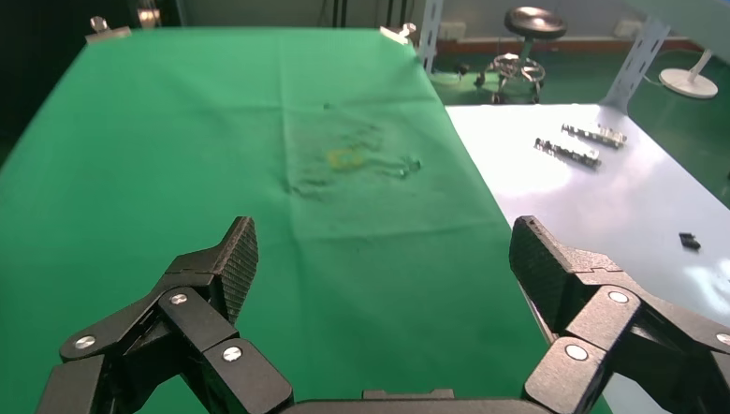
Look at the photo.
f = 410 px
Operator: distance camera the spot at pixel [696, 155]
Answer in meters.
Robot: about 2.235 meters
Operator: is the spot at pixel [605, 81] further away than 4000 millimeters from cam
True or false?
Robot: false
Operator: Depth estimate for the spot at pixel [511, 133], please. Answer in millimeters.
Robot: about 821 millimeters
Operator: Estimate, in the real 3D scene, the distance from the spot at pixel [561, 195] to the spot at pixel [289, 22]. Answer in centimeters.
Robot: about 238.3 centimeters
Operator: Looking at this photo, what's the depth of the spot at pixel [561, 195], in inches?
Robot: about 27.4 inches
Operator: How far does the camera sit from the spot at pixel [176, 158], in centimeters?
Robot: about 53.0 centimeters
